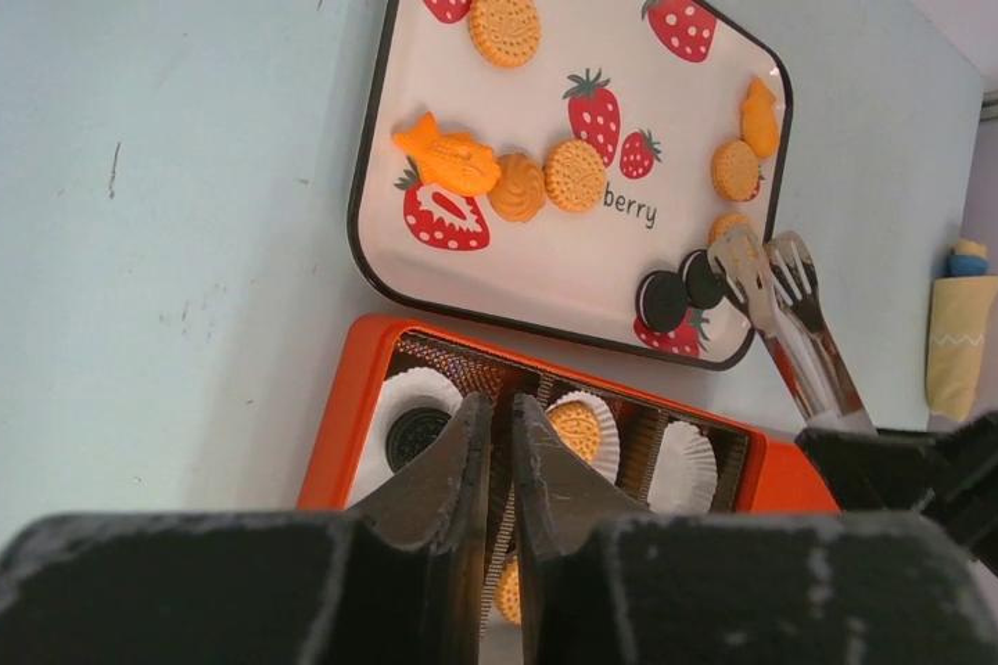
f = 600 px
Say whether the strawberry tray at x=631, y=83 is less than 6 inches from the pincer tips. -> Nope
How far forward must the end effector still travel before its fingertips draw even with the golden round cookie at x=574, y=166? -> Roughly 25 centimetres
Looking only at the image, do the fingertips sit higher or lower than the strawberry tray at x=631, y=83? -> Lower
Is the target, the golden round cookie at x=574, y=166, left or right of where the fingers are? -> Right
